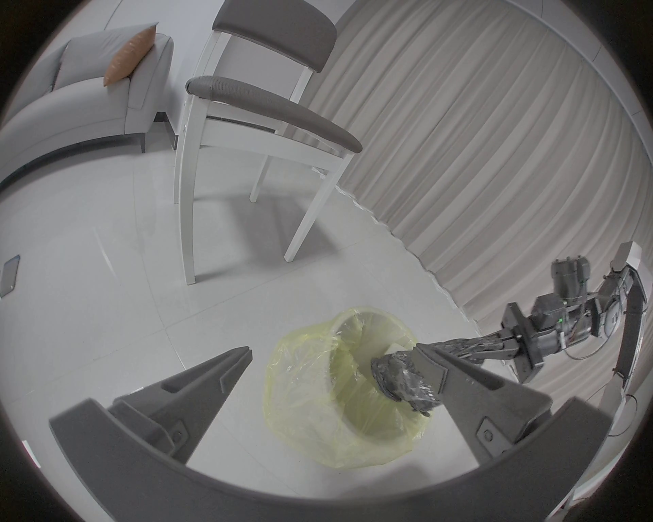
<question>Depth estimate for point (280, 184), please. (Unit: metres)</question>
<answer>Roughly 1.03 metres from the viewpoint.</answer>
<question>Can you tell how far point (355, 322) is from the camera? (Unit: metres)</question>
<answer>Looks like 0.28 metres.</answer>
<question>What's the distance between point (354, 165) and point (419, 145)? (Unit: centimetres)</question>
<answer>It comes to 57 centimetres.</answer>
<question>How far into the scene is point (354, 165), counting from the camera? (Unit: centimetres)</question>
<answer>It's roughly 142 centimetres from the lens.</answer>
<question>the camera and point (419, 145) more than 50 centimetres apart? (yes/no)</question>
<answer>yes</answer>
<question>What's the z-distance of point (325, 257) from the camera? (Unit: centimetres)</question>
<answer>Looks like 77 centimetres.</answer>
